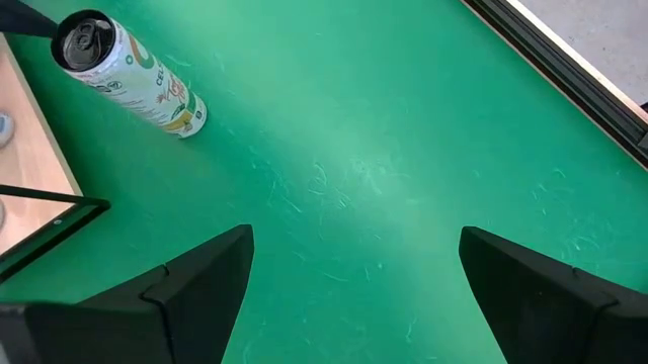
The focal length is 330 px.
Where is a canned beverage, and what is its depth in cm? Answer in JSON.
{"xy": [99, 55], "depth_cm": 25.1}
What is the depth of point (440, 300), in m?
0.32
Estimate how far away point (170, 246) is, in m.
0.37
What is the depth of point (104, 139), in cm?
41.4
